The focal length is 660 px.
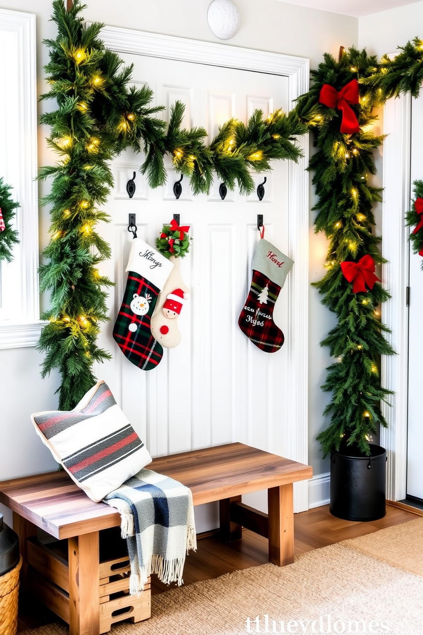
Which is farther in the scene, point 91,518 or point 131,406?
point 131,406

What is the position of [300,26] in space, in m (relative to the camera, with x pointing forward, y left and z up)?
(3.24, -0.44, 1.43)

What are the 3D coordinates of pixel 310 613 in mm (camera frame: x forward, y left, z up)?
(2361, -356, -1060)

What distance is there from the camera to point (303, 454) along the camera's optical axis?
3.39 metres

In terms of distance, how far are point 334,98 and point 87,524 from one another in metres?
2.26

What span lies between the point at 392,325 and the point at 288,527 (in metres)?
1.23

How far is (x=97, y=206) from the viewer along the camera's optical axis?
2.71m

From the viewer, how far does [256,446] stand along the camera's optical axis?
3262mm

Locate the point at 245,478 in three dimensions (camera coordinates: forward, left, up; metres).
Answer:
(2.60, -0.13, -0.63)

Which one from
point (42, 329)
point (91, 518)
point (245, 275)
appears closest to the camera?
point (91, 518)

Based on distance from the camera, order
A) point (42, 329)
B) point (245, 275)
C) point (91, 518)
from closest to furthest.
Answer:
point (91, 518) → point (42, 329) → point (245, 275)

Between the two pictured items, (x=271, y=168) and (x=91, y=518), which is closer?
(x=91, y=518)

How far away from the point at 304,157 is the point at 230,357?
107 centimetres

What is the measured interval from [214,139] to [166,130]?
223 millimetres

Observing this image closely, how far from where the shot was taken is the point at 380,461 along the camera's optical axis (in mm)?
3260

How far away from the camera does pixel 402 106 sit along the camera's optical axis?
3.33 metres

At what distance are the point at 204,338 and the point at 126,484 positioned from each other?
92 centimetres

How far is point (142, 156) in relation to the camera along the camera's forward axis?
283 centimetres

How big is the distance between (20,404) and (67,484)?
0.37 m

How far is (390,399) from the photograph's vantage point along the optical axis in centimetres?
344

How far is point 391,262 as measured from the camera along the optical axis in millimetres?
3402

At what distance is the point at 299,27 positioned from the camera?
324 cm

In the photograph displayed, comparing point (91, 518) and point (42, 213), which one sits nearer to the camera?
point (91, 518)
